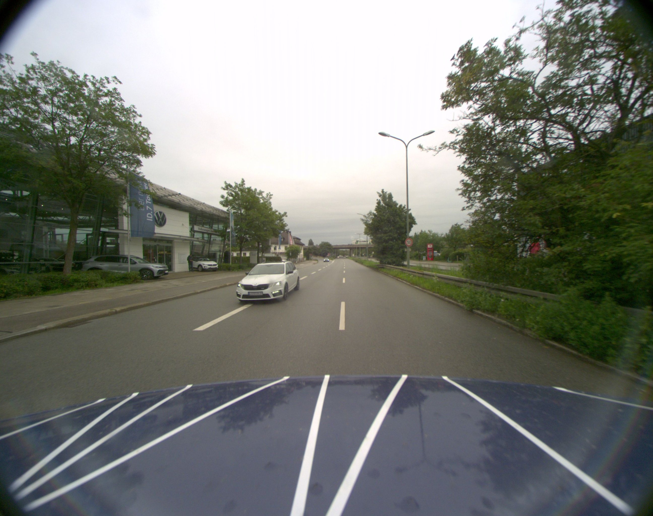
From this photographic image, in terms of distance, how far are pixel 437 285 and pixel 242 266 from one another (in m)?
24.9

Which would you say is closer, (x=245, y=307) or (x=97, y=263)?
(x=245, y=307)

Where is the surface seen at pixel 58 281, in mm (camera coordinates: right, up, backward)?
(-12626, -977, -10756)

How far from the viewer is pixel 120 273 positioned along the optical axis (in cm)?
1429

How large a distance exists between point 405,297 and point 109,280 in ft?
54.4

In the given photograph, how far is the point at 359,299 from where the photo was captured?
8.82 metres

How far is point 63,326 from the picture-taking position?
6.11 metres

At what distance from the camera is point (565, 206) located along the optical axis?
3.38 metres

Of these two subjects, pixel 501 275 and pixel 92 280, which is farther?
pixel 92 280

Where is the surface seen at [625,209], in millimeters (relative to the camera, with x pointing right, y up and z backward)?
(3786, 651, -2914)

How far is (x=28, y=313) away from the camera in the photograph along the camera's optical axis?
7376mm

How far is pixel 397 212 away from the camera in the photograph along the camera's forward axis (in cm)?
2205

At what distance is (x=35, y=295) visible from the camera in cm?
938

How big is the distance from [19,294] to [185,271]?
14411mm

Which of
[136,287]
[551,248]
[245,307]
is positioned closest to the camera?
[551,248]

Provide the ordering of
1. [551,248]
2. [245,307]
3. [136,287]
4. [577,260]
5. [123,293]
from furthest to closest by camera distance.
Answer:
[136,287] → [123,293] → [245,307] → [551,248] → [577,260]

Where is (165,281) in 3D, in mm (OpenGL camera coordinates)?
(-11321, -1460, -15985)

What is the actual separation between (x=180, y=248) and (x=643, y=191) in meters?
27.0

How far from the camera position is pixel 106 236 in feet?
56.2

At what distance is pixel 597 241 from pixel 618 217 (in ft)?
2.66

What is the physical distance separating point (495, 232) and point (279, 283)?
6.49 m

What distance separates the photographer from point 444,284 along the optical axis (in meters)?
8.86
